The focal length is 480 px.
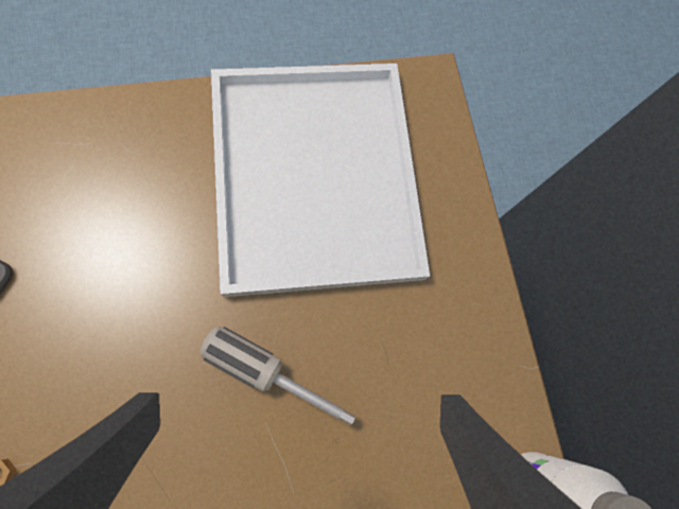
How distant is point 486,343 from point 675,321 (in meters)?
0.416

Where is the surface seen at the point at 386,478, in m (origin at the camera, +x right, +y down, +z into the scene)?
(0.033, 0.158, 0.338)

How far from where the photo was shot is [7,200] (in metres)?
0.366

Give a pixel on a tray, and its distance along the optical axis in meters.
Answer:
(314,179), 0.390 meters

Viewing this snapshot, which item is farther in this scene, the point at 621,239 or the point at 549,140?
the point at 549,140

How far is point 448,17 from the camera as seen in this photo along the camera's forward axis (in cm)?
139.0

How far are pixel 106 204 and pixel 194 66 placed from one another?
1034mm

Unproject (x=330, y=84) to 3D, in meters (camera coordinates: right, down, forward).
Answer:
(-0.008, -0.147, 0.415)

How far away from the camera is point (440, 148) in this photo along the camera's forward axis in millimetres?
411

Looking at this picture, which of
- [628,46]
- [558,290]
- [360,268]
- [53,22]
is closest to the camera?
[360,268]

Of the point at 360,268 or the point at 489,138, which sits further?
the point at 489,138

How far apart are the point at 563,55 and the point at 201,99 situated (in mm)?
1328

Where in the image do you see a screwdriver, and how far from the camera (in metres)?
[259,369], 0.326 metres

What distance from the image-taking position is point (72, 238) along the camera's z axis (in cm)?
36.3

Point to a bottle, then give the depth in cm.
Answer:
[585, 484], 27.2 cm

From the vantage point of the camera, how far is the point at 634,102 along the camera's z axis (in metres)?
1.370

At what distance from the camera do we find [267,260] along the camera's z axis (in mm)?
369

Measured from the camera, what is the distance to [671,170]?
600 mm

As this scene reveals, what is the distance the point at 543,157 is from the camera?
4.252 feet

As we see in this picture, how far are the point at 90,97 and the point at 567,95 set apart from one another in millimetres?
1320
